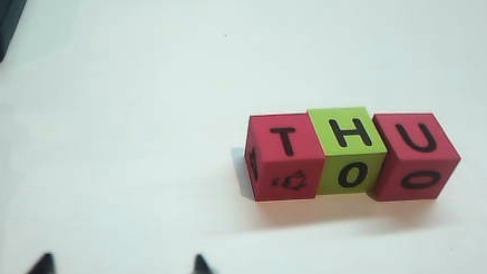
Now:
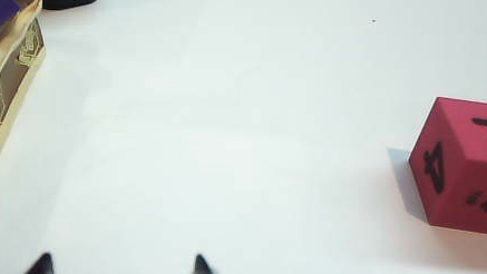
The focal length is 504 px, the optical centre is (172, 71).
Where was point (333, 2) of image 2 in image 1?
[195, 23]
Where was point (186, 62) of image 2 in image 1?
[84, 105]
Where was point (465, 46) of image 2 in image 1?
[290, 46]
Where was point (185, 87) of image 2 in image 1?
[86, 128]
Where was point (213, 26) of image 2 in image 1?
[102, 65]
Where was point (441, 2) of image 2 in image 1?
[277, 6]
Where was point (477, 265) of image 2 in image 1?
[283, 223]
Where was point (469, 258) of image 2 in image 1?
[278, 219]
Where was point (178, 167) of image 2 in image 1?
[87, 197]
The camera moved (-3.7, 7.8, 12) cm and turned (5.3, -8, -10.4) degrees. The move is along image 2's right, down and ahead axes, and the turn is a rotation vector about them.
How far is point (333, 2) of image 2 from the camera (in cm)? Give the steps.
Match in image 1: (195, 23)
Lens distortion: small
Without the rotation = (195, 23) rotated by (-5.3, 8, 10.4) degrees = (270, 81)
Shift in y = 81 - 2 = 79 px
Pixels from centre = 81 - 71 = 10 px
Depth = (focal length · move down - pixels from centre · move ahead) / shift = (504 · 7.8 - 10 · 12) / 79 = (3931.2 - 120) / 79 = 3811.2 / 79 = 48.2 cm
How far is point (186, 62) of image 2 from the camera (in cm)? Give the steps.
Match in image 1: (84, 105)
Lens distortion: small
Without the rotation = (84, 105) rotated by (-5.3, 8, 10.4) degrees = (146, 141)
Shift in y = 141 - 62 = 79 px
Pixels from centre = 141 - 71 = 70 px
Depth = (focal length · move down - pixels from centre · move ahead) / shift = (504 · 7.8 - 70 · 12) / 79 = (3931.2 - 840) / 79 = 3091.2 / 79 = 39.1 cm
